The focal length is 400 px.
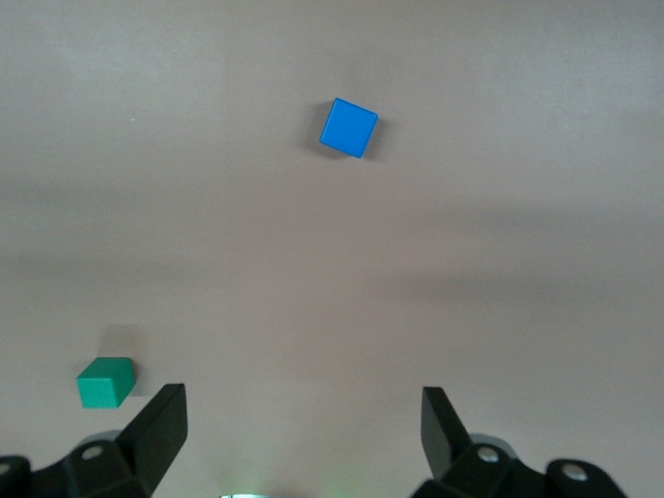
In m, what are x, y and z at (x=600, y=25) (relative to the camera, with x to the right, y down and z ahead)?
(0.298, -0.252, 0.446)

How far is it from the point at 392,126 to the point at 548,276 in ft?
0.963

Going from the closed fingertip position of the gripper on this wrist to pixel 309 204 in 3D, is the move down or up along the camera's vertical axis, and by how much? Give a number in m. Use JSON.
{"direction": "up", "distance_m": 0.117}

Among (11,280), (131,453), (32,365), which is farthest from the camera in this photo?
(32,365)

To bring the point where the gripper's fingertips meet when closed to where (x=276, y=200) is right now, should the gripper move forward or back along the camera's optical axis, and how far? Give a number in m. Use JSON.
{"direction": "forward", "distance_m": 0.341}

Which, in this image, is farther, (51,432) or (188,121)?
(51,432)

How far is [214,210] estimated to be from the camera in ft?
1.664

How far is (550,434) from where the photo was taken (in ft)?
2.048

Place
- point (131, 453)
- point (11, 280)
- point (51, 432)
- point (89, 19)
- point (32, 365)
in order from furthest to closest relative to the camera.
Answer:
point (51, 432), point (32, 365), point (11, 280), point (89, 19), point (131, 453)

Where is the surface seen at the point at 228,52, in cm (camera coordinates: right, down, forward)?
(-11.9, -22.4, 45.0)

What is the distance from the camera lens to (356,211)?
0.510 m

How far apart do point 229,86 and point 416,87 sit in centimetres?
21.6

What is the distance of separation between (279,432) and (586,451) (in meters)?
0.490

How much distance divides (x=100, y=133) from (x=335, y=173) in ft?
0.938

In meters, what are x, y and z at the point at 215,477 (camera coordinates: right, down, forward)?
(-0.194, 0.370, 0.648)

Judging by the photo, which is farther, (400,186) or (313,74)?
(400,186)

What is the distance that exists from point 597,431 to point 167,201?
721 mm

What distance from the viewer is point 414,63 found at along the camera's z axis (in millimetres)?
457

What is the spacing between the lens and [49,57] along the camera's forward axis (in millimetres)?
450

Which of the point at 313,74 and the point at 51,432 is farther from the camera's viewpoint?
the point at 51,432

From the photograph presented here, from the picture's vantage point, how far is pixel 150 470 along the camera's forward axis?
12.3 centimetres

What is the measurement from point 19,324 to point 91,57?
37.6cm

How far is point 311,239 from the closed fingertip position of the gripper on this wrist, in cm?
36.6

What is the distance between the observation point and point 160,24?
44.0 centimetres

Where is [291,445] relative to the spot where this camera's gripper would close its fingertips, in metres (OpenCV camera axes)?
(-0.058, 0.247, 0.464)

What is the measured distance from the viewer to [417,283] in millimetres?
543

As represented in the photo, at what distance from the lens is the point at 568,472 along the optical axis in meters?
0.096
